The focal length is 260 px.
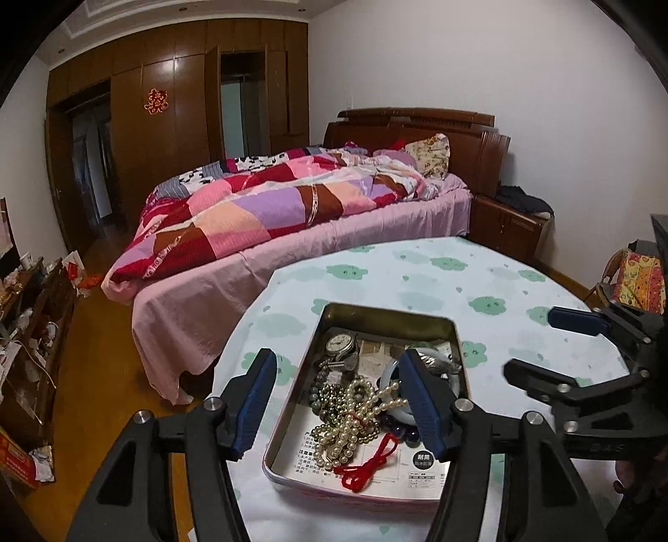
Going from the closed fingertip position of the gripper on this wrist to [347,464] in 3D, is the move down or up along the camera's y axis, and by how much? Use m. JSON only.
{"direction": "down", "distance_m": 0.108}

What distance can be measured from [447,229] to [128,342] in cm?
196.9

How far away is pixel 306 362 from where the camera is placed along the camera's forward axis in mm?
228

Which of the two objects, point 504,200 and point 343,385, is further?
point 504,200

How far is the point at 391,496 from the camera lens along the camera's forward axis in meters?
0.14

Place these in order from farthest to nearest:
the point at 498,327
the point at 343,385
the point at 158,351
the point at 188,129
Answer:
the point at 188,129
the point at 158,351
the point at 498,327
the point at 343,385

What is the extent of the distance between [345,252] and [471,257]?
0.815 feet

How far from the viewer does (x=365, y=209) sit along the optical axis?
3.628ft

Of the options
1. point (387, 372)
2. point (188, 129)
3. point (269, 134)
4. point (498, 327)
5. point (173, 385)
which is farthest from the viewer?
point (269, 134)

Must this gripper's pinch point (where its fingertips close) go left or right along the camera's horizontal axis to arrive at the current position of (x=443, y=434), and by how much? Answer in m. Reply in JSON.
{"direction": "right", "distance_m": 0.033}

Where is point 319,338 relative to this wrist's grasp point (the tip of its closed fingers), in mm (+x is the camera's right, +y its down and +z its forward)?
(-19, 22, 151)

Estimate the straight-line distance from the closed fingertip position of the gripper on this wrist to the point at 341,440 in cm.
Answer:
8.9

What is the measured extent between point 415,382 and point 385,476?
13.1cm

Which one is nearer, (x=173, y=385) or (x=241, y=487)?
(x=241, y=487)

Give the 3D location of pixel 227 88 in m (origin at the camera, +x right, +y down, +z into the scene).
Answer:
(-1.620, -2.951, 2.683)

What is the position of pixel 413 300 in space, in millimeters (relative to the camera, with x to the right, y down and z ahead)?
(110, 19, 360)

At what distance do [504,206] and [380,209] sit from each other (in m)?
0.91

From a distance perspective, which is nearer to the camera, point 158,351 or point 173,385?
point 158,351

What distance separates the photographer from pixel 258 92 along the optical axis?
8.264 ft

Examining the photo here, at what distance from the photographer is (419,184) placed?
1288 mm

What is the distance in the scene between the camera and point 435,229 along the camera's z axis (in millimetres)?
1328

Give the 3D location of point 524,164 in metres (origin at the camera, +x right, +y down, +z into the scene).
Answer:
(1.346, -0.884, 1.321)

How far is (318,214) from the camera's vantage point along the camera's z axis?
96.8 cm

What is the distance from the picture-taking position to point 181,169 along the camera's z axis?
2406 millimetres

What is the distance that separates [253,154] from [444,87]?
8.917 ft

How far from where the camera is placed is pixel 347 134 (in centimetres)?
236.0

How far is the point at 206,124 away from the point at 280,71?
1.19m
